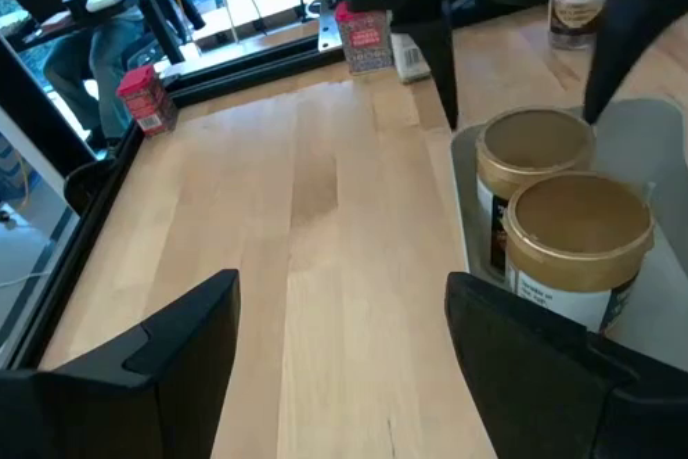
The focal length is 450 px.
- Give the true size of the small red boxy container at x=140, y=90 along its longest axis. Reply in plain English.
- Based on the photo, the length of the small red boxy container at x=140, y=90 is estimated at 9 cm.
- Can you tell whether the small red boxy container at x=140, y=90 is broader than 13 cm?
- no
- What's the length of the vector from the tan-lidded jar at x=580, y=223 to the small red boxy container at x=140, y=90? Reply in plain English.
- The straight-line distance between the tan-lidded jar at x=580, y=223 and the small red boxy container at x=140, y=90 is 55 cm.
